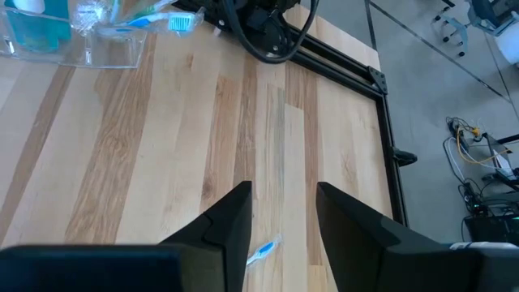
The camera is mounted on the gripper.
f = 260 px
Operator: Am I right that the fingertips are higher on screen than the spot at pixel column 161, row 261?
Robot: Yes.
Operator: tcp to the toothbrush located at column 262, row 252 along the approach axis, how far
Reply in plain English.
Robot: Measured along the approach axis, the fingertips are short of the toothbrush located at column 262, row 252 by 19.2 cm.
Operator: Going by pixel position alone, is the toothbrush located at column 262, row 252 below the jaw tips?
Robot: Yes.
